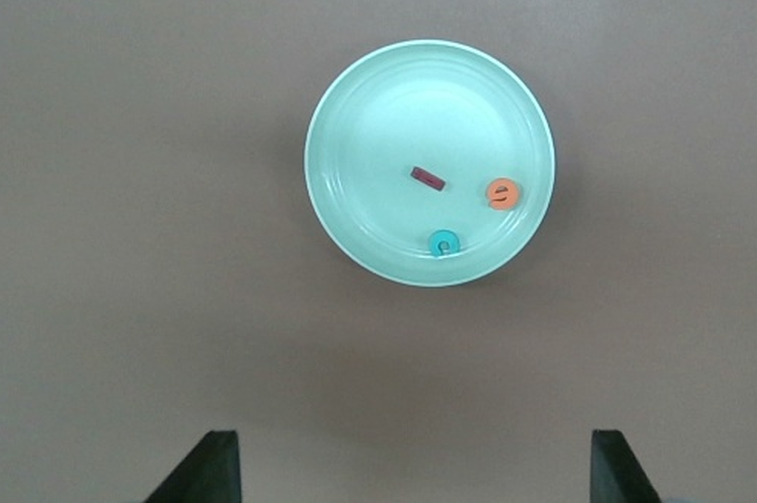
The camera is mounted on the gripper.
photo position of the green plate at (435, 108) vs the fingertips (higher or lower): Higher.
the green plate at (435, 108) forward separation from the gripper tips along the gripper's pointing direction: 32.4 cm.
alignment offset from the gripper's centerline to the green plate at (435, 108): 0.6 cm to the left and 12.3 cm up.
